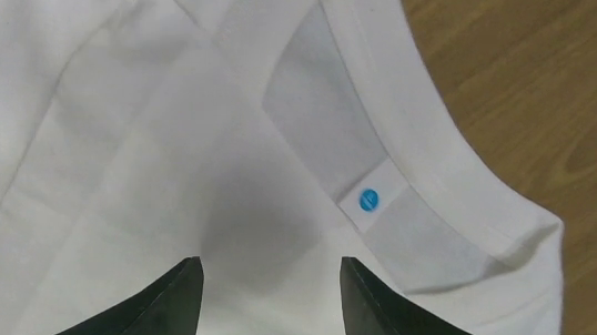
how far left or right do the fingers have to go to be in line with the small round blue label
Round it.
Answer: 4cm right
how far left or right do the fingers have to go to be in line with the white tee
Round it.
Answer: 4cm left
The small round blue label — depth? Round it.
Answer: 17cm
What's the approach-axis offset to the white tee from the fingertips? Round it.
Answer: 4cm
